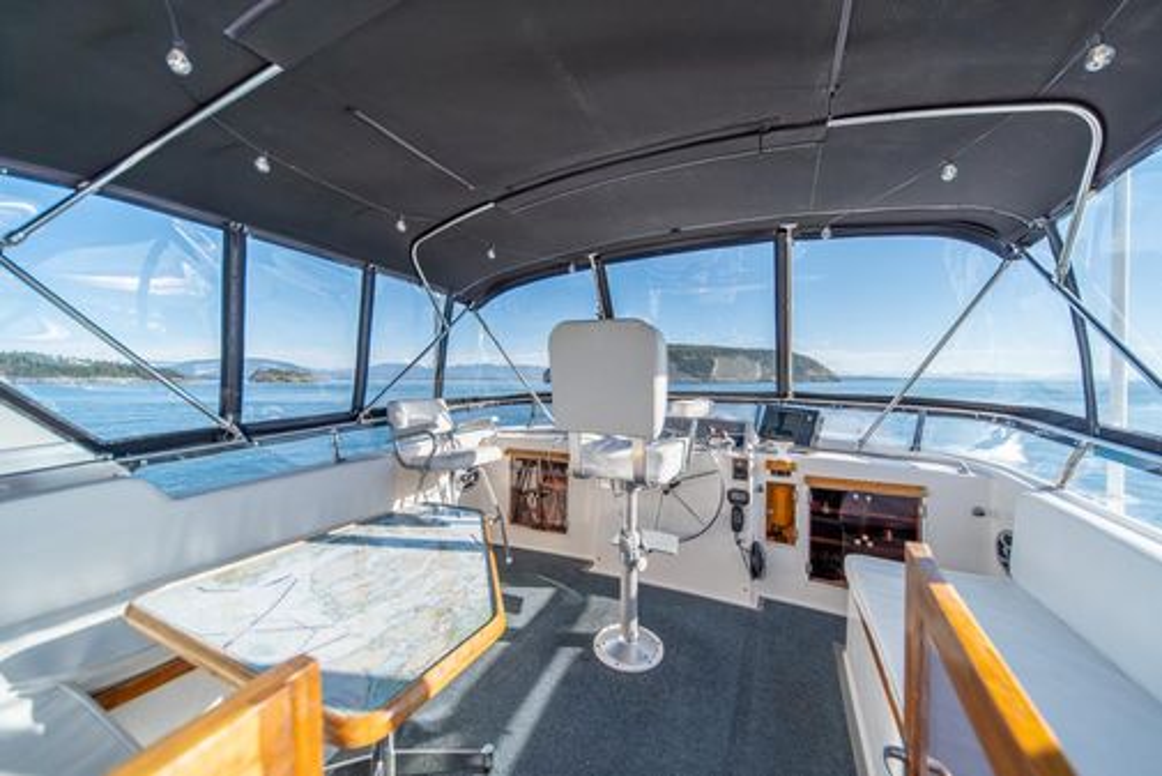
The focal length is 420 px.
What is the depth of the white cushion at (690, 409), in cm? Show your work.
Endpoints: (668, 408), (712, 408)
Physical span ~ 28.1 cm
Apparent span = 712 - 668 = 44 px
Depth = focal length * physical span / apparent span = 420 * 28.1 / 44 = 268.2 cm
